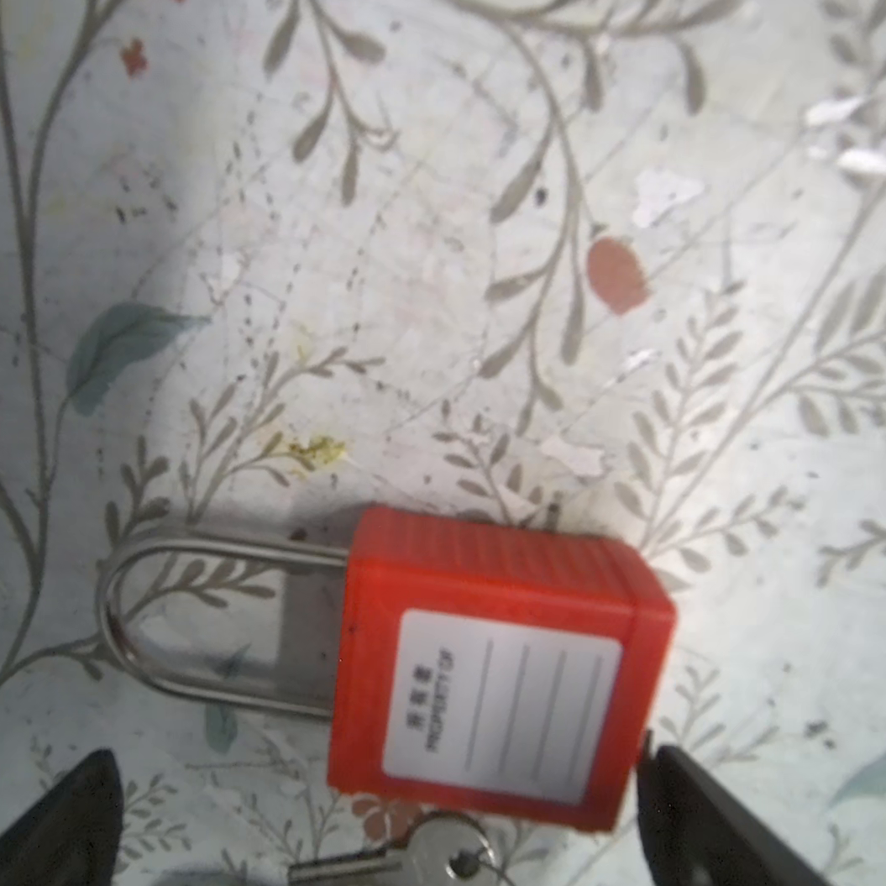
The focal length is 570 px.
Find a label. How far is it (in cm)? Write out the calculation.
Location: (500, 693)
Edge pixels: (392, 690), (602, 723)
Span in pixels = √((602 - 392)² + (723 - 690)²) = 213 px
Physical span ≈ 3.0 cm
Distance from the camera = focal length × physical span / span in pixels = 570 × 3.0 / 213 = 8.0 cm
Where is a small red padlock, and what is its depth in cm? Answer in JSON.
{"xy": [506, 633], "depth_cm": 7.8}
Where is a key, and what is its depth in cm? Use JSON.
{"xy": [444, 864], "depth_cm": 11.6}
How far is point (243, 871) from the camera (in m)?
0.122
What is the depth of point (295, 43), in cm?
7.8
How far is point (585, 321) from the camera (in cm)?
8.5
